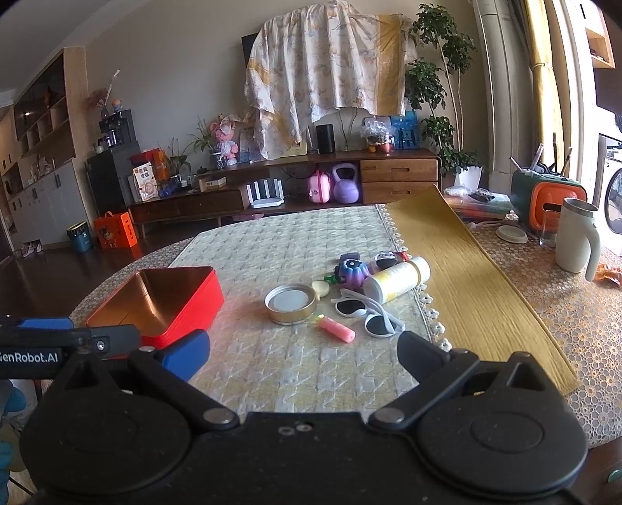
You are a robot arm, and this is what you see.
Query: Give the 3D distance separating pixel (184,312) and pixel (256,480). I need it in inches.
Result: 14.2 in
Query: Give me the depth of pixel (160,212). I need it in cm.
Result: I'd estimate 217.7 cm.
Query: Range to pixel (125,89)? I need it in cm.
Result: Looks like 197.8 cm.
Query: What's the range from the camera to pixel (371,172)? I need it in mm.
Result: Roughly 1715 mm.
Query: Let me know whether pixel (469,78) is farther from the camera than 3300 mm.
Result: No
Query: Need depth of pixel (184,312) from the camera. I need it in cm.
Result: About 36.4 cm.
